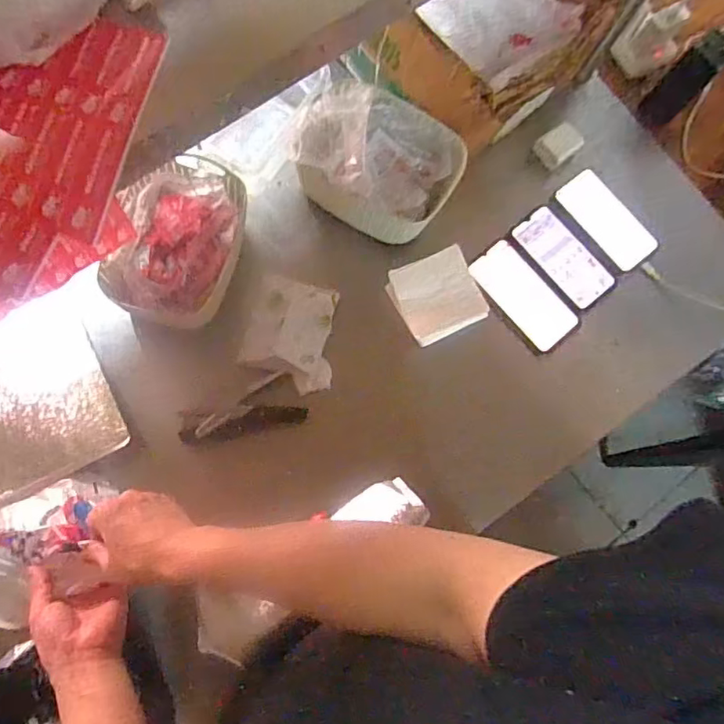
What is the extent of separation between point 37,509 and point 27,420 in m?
0.12

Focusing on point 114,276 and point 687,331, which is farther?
point 687,331

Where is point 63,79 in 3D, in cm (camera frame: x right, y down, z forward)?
(-21.1, -19.6, 40.1)

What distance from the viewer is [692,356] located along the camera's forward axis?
0.90m

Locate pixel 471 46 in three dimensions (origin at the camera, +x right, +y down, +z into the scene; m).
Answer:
(0.135, -0.411, 0.824)

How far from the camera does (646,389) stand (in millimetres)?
877

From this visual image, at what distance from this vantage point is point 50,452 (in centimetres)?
68.3

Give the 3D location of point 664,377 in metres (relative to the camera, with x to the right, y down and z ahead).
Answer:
(0.418, 0.027, 0.884)

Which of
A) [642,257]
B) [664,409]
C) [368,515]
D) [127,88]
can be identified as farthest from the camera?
[664,409]

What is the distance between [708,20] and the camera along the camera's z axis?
0.94 meters

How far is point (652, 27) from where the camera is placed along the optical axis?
0.93m

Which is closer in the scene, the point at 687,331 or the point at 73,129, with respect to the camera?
the point at 73,129

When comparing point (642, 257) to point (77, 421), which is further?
point (642, 257)

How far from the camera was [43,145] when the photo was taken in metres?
0.38

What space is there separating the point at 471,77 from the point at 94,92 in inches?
19.27

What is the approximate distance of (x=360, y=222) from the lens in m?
0.84

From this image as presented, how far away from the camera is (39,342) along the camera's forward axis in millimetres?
738

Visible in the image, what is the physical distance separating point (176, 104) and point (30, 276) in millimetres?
161

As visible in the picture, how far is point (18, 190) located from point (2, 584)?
54.1 cm

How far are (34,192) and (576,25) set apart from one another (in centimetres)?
71.4

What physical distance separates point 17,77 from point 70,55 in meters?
0.04

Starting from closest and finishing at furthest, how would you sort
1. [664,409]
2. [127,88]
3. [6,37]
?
[6,37]
[127,88]
[664,409]

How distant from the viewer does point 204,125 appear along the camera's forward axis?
0.44 m
